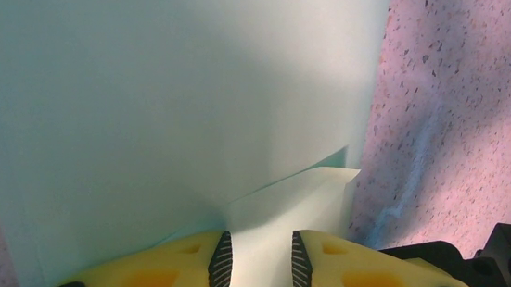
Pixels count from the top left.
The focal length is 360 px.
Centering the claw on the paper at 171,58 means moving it 1.7 cm left and 5.1 cm up.
